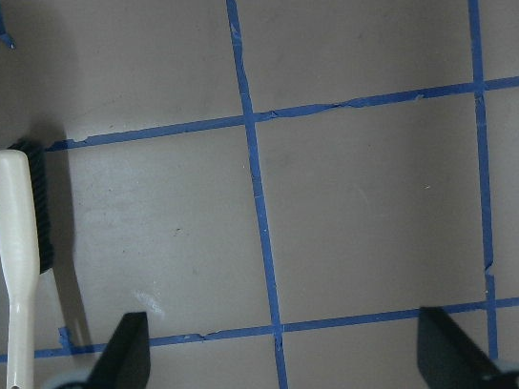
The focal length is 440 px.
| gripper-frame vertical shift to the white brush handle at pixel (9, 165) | 1 inch up |
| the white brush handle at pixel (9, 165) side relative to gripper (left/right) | Left |
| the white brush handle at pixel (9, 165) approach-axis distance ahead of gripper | 11 inches |
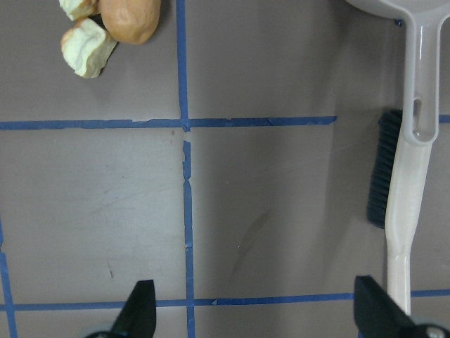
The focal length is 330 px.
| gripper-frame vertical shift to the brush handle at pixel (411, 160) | 2 inches up |
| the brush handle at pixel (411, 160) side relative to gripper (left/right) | Right |
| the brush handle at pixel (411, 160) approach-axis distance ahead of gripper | 9 inches |
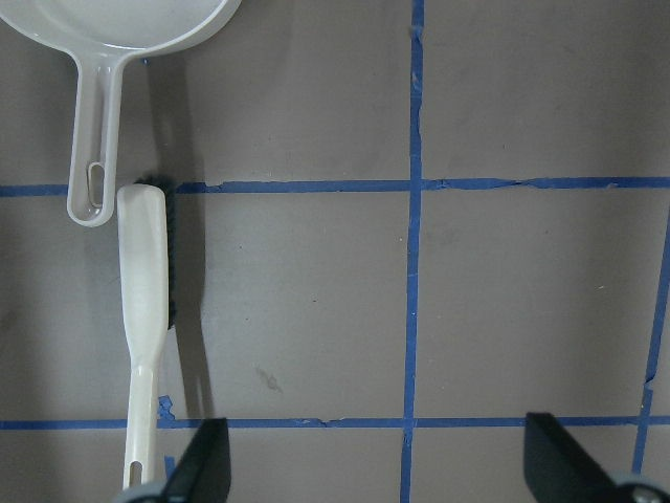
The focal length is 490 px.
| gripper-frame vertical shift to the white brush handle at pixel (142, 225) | 2 inches up |
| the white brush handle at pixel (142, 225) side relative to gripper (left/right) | Left |
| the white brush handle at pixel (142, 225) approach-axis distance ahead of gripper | 10 inches |
